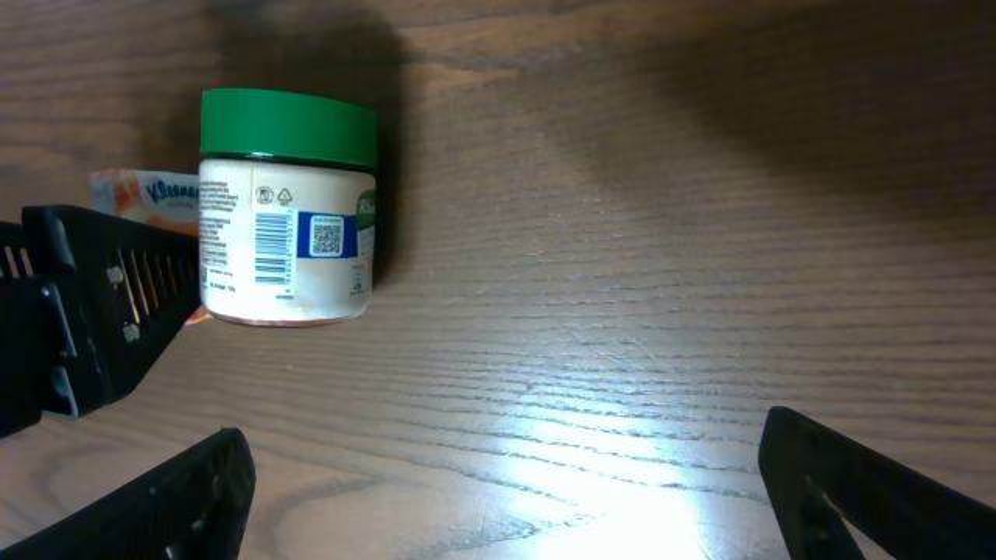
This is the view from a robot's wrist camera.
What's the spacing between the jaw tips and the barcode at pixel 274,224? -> Measured at the fingertips, my distance to the barcode at pixel 274,224 is 4.9 inches.
